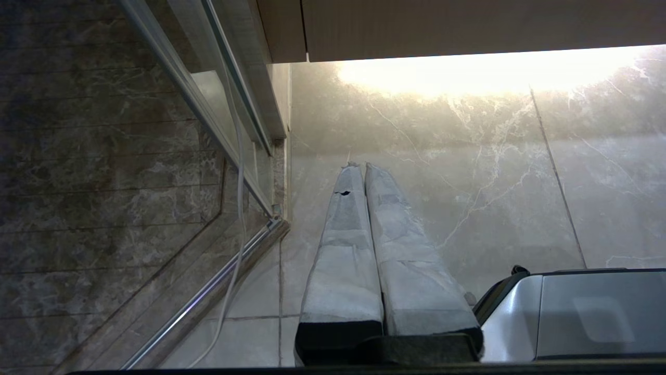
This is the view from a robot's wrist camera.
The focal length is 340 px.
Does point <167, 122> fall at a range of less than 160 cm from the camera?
Yes.

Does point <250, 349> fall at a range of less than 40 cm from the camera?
No.

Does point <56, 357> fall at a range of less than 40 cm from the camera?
No.

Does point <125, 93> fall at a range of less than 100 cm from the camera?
Yes.

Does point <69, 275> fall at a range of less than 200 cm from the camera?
Yes.

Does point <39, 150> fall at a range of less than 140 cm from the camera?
Yes.

